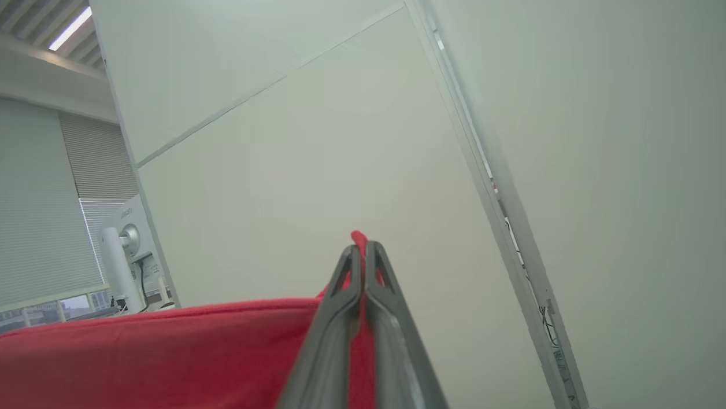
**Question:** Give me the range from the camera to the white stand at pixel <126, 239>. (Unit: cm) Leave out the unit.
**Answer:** 113.7

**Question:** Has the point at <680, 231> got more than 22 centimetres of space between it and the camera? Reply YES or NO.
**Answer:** YES.

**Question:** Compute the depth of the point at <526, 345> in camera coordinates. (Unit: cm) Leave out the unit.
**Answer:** 57.8

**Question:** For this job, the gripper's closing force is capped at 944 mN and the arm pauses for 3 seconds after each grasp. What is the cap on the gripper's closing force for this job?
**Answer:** 944 mN

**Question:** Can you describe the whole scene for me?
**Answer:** Grey gripper fingers hold some red cloth at the bottom of the view, with large pale panels rising behind it. A metal-edged gap with cables in it runs between the panels on the right. On the left are window blinds, a lit ceiling light and the back of what looks like a white monitor on a stand.

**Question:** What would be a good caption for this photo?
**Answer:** A gripper pinches a piece of red fabric in front of pale panels in an office-like room.

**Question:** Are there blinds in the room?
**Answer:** Yes, on the left side.

